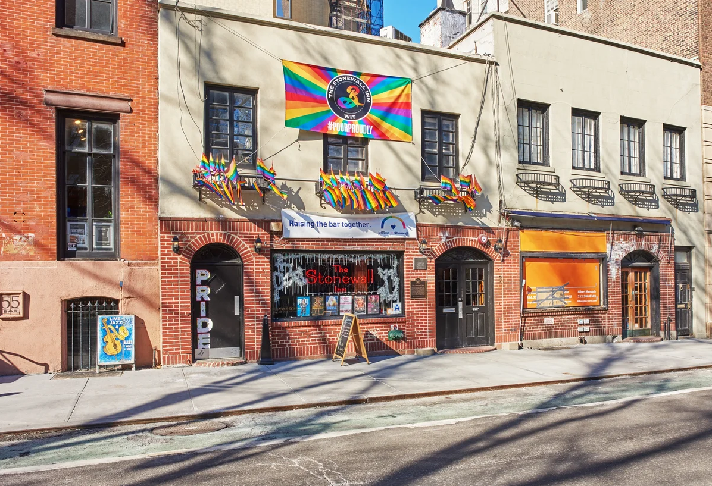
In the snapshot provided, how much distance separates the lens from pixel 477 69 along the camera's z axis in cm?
1566

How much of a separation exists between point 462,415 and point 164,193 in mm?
7616

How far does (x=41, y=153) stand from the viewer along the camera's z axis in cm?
1180

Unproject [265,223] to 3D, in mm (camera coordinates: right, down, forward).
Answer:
(-2047, -443, 13070)

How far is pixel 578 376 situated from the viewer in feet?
39.2

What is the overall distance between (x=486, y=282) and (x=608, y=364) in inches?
142

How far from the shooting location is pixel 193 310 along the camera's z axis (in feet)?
41.3

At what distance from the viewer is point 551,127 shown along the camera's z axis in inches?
651

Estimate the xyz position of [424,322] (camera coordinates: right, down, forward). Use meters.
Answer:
(1.73, 1.99, 14.58)

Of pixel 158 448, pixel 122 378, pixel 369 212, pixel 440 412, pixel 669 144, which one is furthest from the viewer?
pixel 669 144

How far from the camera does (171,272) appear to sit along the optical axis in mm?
12227

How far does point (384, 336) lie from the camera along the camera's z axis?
1420 cm

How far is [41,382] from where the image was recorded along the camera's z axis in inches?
424

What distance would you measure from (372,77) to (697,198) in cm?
1214

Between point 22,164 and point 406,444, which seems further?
point 22,164

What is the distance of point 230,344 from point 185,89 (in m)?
5.68

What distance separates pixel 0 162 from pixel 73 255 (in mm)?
2267

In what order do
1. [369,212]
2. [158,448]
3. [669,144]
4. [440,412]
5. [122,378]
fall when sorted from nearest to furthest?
[158,448], [440,412], [122,378], [369,212], [669,144]

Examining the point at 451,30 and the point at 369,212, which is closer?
the point at 369,212

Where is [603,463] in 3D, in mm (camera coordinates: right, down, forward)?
(2761, 2458, 6470)

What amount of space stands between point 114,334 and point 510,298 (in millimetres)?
9870

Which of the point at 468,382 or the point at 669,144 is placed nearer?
the point at 468,382

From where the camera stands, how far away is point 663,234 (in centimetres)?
1830
